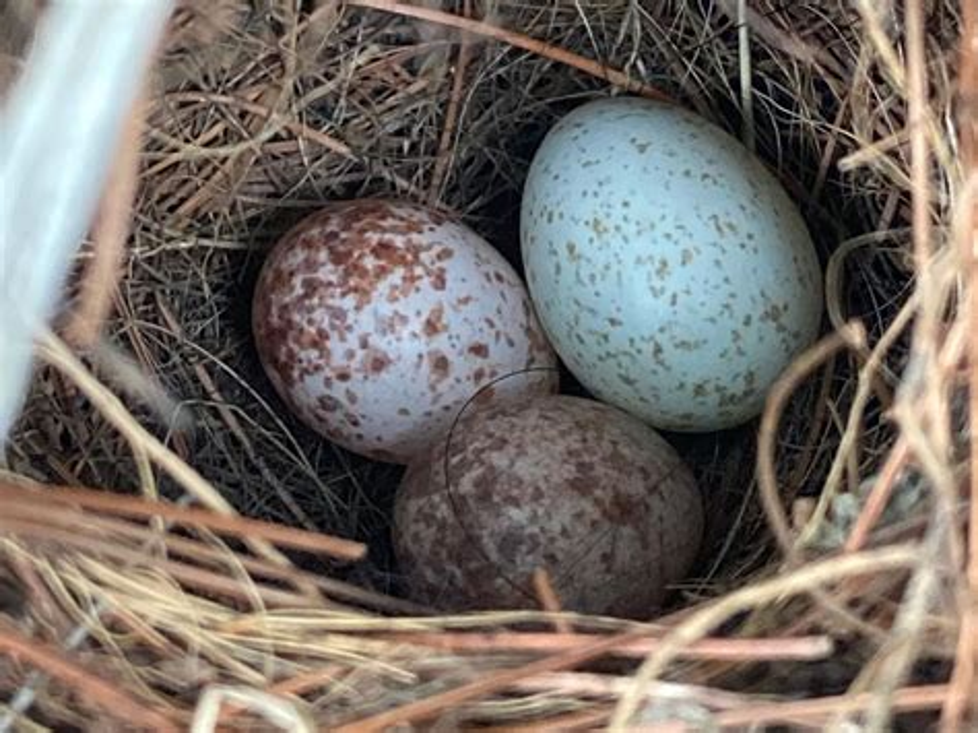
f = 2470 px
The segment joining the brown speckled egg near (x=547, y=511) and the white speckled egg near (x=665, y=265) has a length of 1.6 centimeters.
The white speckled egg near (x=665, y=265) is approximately 1.6 centimeters in width.
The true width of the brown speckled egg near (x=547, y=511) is 1.2 centimeters.
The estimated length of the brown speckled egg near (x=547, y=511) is 1.8 centimeters.
